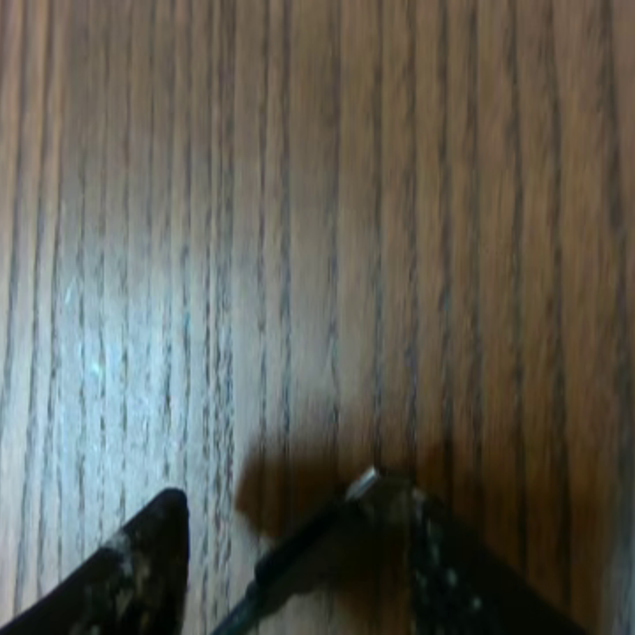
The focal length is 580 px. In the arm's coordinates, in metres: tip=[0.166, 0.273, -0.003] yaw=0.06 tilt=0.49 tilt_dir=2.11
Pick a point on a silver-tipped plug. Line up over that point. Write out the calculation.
Silver-tipped plug: at (360, 480)
Where the gripper would land: (311, 504)
Error right in the image ≈ 0.009 m
Error up in the image ≈ 0.004 m
Image right, in the arm's axes = (cos(yaw), sin(yaw)) = (cos(0.06), sin(0.06)) = (0.998, 0.060)
Image up, in the arm's axes = (-sin(yaw), cos(yaw)) = (-0.060, 0.998)
Move = error right × image right + error up × image up = 0.009 × (0.998, 0.060) + 0.004 × (-0.060, 0.998) = (0.009, 0.005) m
New position = tip + move = (0.166, 0.273) + (0.009, 0.005) = (0.175, 0.278) m
Distance to move = √(0.009² + 0.005²) = 0.010 m
Lined up already (within 0.02 m)? 0.010 < 0.02, so yes
